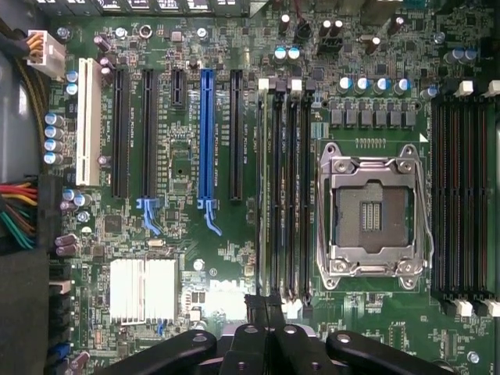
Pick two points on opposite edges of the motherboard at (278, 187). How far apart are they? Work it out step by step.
Real size ≈ 30.6 cm
Opposite edges: (66, 187), (494, 187)
Size in pixels = 494 − 66 = 428 px
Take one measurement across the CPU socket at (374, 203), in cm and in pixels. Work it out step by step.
Real size ≈ 8.3 cm
Opposite edges: (374, 157), (374, 276)
Size in pixels = 276 − 157 = 119 px
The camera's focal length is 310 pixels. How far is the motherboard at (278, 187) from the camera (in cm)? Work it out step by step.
Depth = focal length × real size / size in pixels = 310 × 30.6 / 428 = 22.2 cm
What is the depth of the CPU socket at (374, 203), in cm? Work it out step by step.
Depth = focal length × real size / size in pixels = 310 × 8.3 / 119 = 21.6 cm
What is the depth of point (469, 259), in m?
0.216
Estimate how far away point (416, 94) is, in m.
0.220
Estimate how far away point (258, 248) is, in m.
0.216
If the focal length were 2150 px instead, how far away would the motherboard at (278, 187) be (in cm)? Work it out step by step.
Depth = focal length × real size / size in pixels = 2150 × 30.6 / 428 = 153.7 cm
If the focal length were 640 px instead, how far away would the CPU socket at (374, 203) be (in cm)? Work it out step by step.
Depth = focal length × real size / size in pixels = 640 × 8.3 / 119 = 44.6 cm
